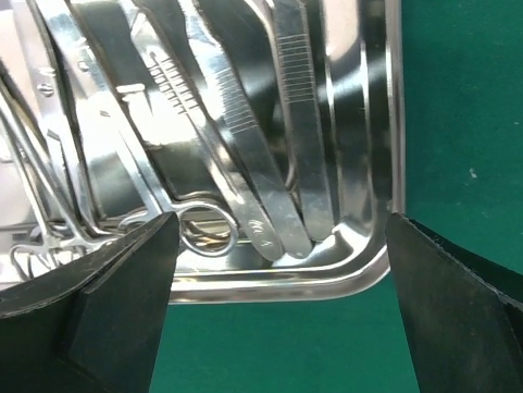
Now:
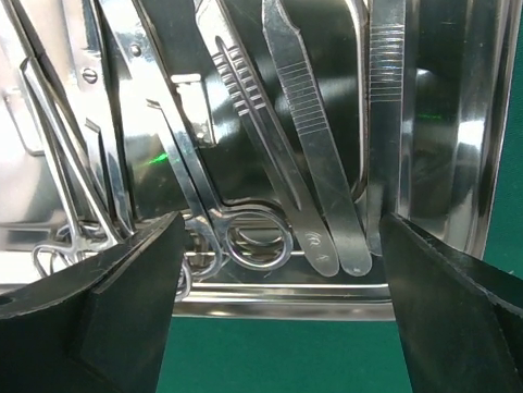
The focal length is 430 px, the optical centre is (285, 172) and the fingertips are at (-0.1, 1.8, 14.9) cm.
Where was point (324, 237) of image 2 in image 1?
[266, 225]
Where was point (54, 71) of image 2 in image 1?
[17, 88]
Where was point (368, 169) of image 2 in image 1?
[295, 162]
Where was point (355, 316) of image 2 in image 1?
[306, 296]
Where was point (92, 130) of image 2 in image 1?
[54, 138]
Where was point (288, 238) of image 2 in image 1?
[234, 228]
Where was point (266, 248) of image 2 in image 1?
[216, 238]
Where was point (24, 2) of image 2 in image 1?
out of view
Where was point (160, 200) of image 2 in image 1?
[118, 199]
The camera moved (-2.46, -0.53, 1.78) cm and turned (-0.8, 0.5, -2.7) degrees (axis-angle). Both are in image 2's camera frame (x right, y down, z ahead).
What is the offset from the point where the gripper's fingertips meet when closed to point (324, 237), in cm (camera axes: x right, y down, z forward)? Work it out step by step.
In image 1: (266, 225)
Lens distortion: small
Without the rotation = (266, 225) rotated by (0.8, -0.5, 2.7) degrees = (260, 218)
Parallax in x = 260 - 324 = -64 px
Pixels from centre = 260 - 285 = -25 px
Depth = (focal length * move right - pixels from centre * move ahead) / parallax = (430 * (-2.46) - (-25) * 1.78) / (-64) = (-1057.8 - (-44.5)) / (-64) = -1013.3 / (-64) = 15.8 cm
Right of the camera = (x - centre x) * depth / focal length = (324 - 285) * 15.8 / 430 = 1.4 cm
Down from the camera = (y - centre y) * depth / focal length = (237 - 172) * 15.8 / 430 = 2.4 cm
From the fingertips = (right, down, depth) - fingertips = (1.4, 2.4, 15.8) - (-0.1, 1.8, 14.9) = (1.5, 0.6, 0.9) cm
Would closing now pinch that exact spot? maybe
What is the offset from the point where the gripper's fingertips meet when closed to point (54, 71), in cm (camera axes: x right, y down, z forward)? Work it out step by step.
In image 1: (17, 88)
Lens distortion: small
Without the rotation = (17, 88) rotated by (0.8, -0.5, 2.7) degrees = (15, 69)
Parallax in x = 15 - 54 = -39 px
Pixels from centre = 15 - 285 = -270 px
Depth = (focal length * move right - pixels from centre * move ahead) / parallax = (430 * (-2.46) - (-270) * 1.78) / (-39) = (-1057.8 - (-480.6)) / (-39) = -577.2 / (-39) = 14.8 cm
Right of the camera ~ -8.1 cm
Down from the camera ~ -3.5 cm
From the fingertips = (right, down, depth) - fingertips = (-8.1, -3.5, 14.8) - (-0.1, 1.8, 14.9) = (-8.0, -5.3, -0.1) cm
Would closing now pinch that exact spot? no
